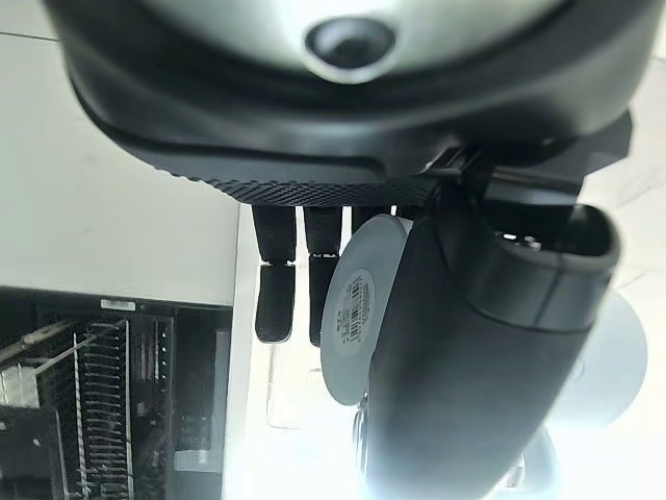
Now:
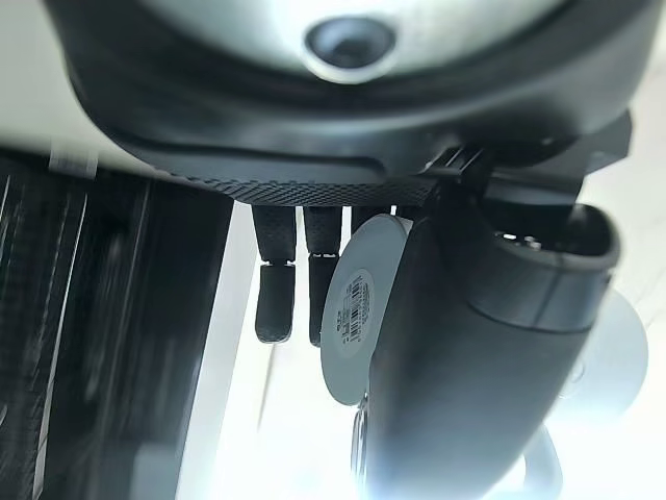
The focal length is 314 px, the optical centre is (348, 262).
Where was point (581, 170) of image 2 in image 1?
on the gripper
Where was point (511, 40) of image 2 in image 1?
on the gripper
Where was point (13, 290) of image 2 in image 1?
[147, 376]
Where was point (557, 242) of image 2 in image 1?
on the gripper
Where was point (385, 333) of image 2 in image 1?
on the gripper
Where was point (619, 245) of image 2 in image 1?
on the gripper
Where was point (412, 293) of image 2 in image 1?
on the gripper
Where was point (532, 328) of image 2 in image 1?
on the gripper
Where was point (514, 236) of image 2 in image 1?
on the gripper
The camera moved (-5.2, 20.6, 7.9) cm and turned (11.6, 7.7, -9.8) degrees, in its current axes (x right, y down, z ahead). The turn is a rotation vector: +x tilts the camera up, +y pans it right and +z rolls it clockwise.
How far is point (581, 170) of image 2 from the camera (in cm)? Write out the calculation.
Same point in image 1: it moves with the camera, so can't triangulate
Estimated depth ≈ 5.4 cm
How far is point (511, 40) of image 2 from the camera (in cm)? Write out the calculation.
Same point in image 1: it moves with the camera, so can't triangulate
Estimated depth ≈ 4.2 cm
